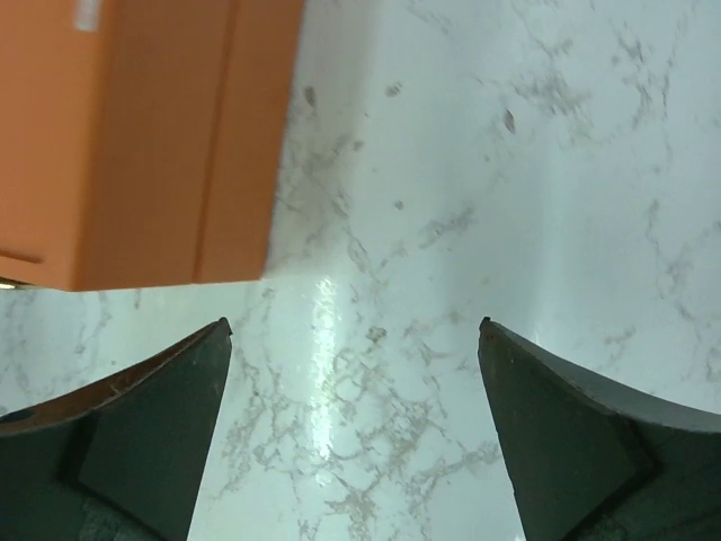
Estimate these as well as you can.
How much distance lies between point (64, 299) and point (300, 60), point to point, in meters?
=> Roughly 0.264 meters.
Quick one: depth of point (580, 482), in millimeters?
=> The camera is 82 millimeters from point (580, 482).
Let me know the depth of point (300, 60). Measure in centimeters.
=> Maybe 29.3 centimeters.
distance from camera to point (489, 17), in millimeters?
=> It's 260 millimeters away.
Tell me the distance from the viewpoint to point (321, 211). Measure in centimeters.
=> Point (321, 211) sits about 29.1 centimeters away.
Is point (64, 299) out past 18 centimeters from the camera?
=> yep
